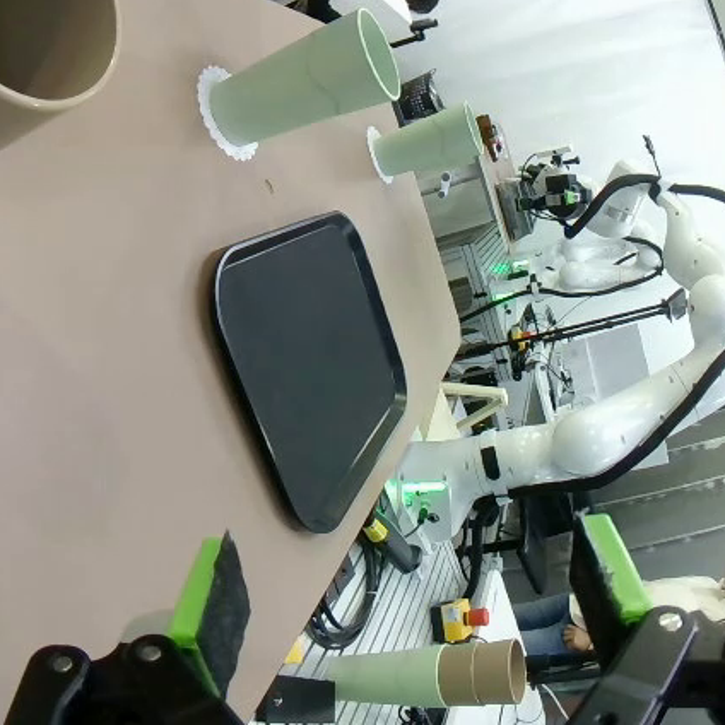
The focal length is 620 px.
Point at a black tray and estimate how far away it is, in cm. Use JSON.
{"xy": [305, 332], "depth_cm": 59.7}
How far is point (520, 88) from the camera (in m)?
2.92
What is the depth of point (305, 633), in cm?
70.0
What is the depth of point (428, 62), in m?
2.91
